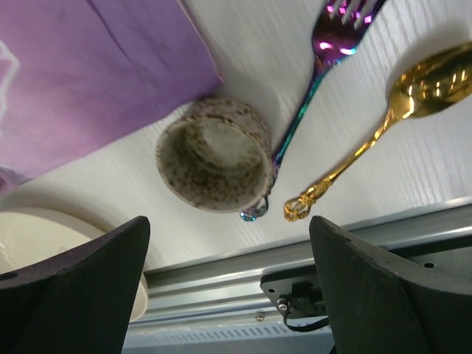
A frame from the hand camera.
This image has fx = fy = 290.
1. If the wrist camera were rolled a half turn about its viewing axis before the shot, which side of the gold spoon at (x=398, y=110) would the cup at (x=214, y=155) appear on, left or right?
A. right
B. left
A. right
2. Would rotating the camera to the right push the iridescent fork at (x=324, y=51) further from the centre of view?
A. no
B. yes
A. no
3. Looking from the camera, where would a wedge on the cup at (x=214, y=155) stop it from drifting sideways into the iridescent fork at (x=324, y=51), left or right?
A. left
B. right
B. right
4. Moving your eyes upward from the bottom of the picture, which do you hit first: the cup at (x=214, y=155) or the iridescent fork at (x=324, y=51)?
A. the cup
B. the iridescent fork
A. the cup
